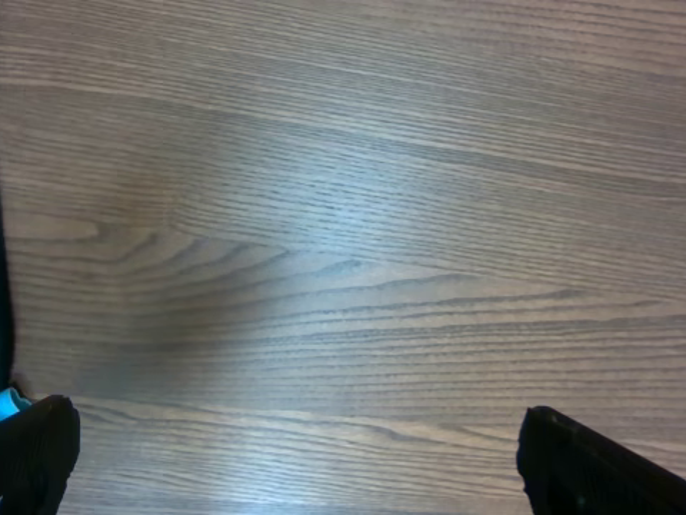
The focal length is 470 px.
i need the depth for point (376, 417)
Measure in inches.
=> About 14.2 in
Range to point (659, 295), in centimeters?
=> About 40.9 cm
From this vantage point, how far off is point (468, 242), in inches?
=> About 14.5 in
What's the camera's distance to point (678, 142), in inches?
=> About 15.8 in
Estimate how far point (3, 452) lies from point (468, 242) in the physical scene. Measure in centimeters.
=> About 33.7 cm
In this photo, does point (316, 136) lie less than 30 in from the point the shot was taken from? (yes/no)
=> Yes
